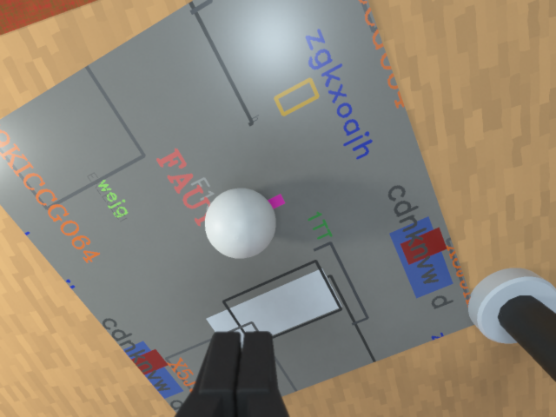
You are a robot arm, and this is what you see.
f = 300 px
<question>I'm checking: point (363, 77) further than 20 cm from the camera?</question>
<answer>yes</answer>
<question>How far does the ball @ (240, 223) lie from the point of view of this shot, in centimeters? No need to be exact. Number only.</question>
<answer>26</answer>
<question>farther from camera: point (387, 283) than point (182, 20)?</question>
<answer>yes</answer>
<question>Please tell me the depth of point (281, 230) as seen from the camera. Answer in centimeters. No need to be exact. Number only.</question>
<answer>33</answer>
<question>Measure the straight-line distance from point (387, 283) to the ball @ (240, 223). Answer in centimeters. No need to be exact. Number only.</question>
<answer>20</answer>
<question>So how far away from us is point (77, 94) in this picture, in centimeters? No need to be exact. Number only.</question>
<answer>28</answer>
